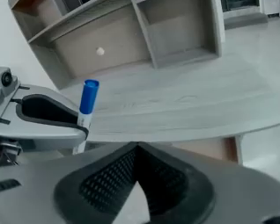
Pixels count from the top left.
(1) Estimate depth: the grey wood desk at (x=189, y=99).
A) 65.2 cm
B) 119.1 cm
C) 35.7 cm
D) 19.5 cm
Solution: C)
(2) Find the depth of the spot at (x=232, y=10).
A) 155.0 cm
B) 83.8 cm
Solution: A)
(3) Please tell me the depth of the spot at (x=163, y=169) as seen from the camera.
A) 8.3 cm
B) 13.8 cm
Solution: A)
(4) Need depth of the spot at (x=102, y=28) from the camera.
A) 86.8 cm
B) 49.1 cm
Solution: B)
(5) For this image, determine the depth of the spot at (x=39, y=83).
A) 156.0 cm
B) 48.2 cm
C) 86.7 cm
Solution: C)
